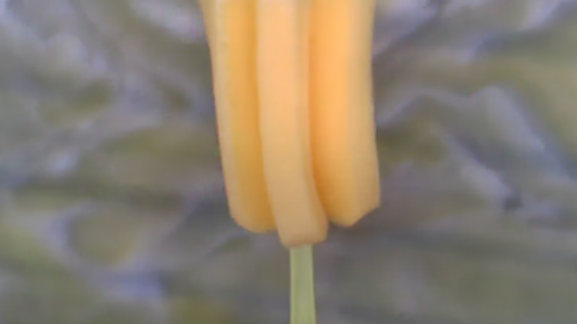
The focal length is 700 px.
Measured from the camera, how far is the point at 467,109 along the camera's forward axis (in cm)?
23.3

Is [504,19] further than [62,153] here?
No

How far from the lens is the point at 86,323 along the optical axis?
0.30 m

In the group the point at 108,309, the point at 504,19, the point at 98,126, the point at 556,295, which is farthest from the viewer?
the point at 108,309

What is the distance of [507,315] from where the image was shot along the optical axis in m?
0.28

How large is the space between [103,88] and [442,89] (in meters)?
0.11

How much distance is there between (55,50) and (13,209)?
71 mm

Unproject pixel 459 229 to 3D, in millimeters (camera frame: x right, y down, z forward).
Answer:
(64, 25, 258)

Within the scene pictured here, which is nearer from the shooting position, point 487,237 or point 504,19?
point 504,19

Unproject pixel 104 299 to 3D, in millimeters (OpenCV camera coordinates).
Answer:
(-75, 57, 291)

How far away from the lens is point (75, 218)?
271 millimetres

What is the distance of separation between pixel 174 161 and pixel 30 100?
0.172 feet

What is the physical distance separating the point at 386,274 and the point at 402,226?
0.02m

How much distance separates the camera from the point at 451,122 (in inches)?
9.29

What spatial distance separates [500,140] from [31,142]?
0.538 ft

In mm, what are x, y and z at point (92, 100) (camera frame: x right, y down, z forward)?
(-67, -21, 244)

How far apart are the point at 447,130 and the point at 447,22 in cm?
3.8

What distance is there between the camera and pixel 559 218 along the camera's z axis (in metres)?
0.25

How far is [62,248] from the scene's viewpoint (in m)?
0.28

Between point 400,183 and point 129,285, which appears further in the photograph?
point 129,285

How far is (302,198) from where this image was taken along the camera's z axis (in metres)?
0.15

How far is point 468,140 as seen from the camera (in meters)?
0.24

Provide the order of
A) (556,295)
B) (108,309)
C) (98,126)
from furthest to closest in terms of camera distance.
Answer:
(108,309) > (556,295) > (98,126)
